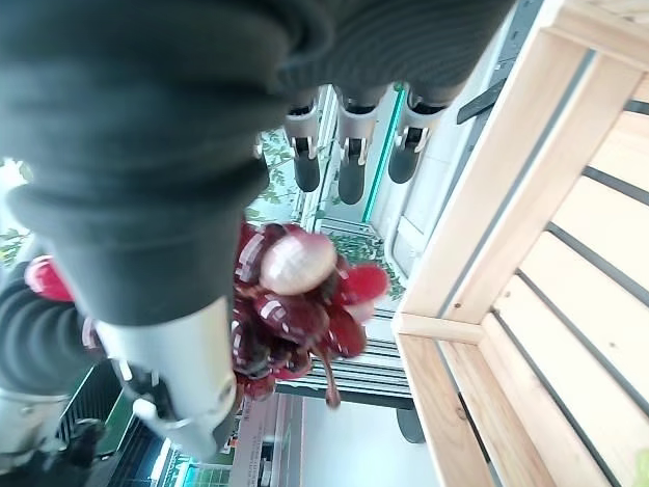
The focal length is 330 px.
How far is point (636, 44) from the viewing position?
285 millimetres

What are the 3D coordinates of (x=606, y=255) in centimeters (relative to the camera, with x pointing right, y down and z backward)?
(26.5, 1.2, -32.2)

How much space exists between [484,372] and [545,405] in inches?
3.24

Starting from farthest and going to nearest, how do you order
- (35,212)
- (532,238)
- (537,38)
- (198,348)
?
(532,238)
(537,38)
(198,348)
(35,212)

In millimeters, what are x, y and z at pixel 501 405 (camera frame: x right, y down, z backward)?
(210, 194, -395)

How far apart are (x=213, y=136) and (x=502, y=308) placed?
0.479m

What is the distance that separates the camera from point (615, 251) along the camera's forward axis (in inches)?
12.40

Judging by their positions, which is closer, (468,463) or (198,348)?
(198,348)

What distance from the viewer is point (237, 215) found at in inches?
2.51

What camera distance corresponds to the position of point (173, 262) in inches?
2.31

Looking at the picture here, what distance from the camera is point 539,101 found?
331 mm

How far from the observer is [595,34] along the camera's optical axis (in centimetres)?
28.4

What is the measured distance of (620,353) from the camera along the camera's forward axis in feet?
0.964

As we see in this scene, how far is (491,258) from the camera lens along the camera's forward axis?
0.419 meters

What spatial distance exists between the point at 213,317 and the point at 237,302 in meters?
0.058

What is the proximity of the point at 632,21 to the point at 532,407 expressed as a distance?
1.224ft

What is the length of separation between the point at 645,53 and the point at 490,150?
134 mm

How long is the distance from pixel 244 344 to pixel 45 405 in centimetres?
19.2

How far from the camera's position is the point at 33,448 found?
224mm

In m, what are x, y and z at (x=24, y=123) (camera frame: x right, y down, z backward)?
(-0.041, -0.017, -0.044)

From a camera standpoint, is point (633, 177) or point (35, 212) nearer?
point (35, 212)

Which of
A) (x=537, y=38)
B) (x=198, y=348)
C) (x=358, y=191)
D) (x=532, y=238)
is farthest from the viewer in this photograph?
(x=532, y=238)
